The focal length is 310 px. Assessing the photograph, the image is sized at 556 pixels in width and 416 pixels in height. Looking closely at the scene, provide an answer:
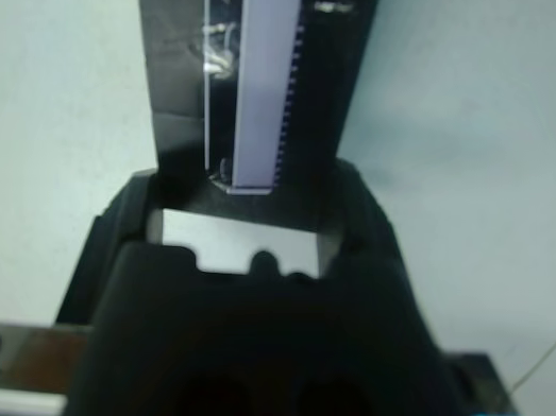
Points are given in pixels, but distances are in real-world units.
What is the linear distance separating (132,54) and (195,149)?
6.3 centimetres

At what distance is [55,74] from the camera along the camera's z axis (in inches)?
4.71

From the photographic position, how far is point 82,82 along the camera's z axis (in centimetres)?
12.2

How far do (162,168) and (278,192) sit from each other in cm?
3.8

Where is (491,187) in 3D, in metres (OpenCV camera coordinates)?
(0.099, -0.010, 0.158)

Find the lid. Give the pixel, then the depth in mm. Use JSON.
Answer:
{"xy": [257, 64], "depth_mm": 77}

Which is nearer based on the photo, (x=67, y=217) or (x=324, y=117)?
(x=324, y=117)

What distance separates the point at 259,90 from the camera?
0.08 m

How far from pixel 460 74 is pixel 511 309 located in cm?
13.5

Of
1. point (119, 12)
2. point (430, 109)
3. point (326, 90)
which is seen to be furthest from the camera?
point (430, 109)

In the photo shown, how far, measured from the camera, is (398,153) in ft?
0.48

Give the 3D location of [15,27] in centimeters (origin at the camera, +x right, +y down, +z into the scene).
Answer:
(-10.7, -7.4, 11.2)

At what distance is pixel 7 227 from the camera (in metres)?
0.15

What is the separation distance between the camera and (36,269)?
0.16 m

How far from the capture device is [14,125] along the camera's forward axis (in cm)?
12.6

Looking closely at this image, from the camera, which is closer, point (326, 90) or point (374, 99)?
point (326, 90)

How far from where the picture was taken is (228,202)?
103 mm

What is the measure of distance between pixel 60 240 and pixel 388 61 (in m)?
0.18
